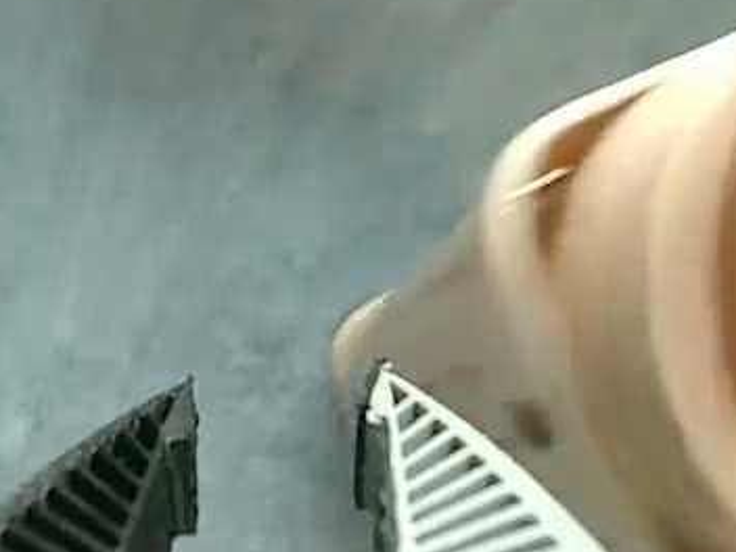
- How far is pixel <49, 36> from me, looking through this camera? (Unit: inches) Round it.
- Approximately 11in
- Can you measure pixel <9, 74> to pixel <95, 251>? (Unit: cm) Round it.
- Approximately 6cm
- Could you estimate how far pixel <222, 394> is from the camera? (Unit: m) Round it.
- Approximately 0.27m
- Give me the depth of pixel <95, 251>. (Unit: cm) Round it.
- Approximately 27cm
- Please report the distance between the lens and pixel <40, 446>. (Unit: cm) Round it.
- Approximately 26cm
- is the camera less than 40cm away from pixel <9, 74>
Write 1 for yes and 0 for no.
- 1
